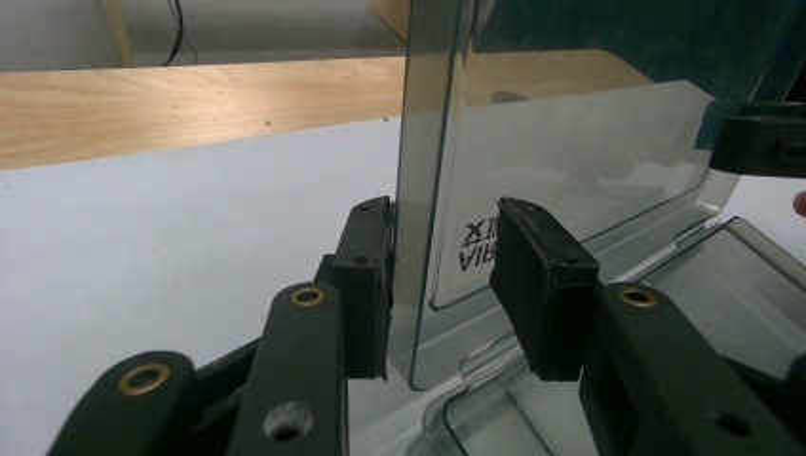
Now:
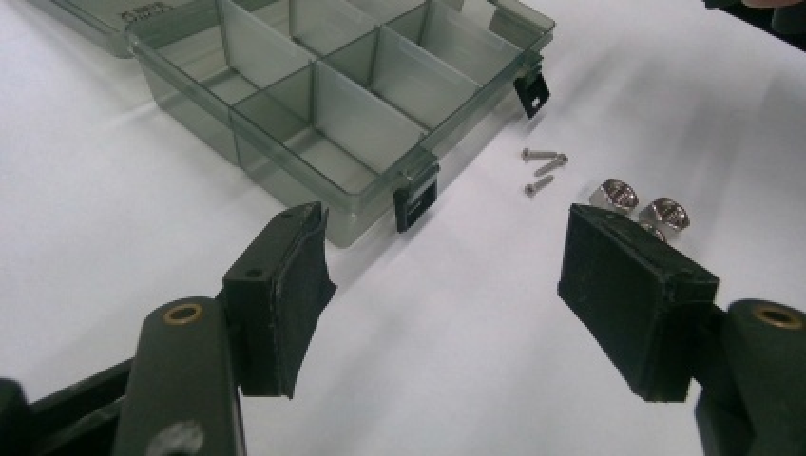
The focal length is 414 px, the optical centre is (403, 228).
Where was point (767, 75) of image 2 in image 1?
out of view
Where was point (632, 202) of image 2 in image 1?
out of view
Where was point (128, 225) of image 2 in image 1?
out of view
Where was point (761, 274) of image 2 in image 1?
out of view
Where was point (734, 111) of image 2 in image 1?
out of view
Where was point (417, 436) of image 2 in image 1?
out of view
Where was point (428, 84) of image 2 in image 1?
out of view
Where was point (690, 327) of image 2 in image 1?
on the gripper
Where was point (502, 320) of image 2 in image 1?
out of view
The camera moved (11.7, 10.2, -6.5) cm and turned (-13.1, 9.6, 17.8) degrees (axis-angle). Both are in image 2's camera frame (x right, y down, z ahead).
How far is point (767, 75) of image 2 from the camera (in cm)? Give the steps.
In image 1: out of view, so can't triangulate
Estimated depth ≈ 35.6 cm
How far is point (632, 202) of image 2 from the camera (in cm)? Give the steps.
In image 1: out of view, so can't triangulate
Estimated depth ≈ 22.1 cm
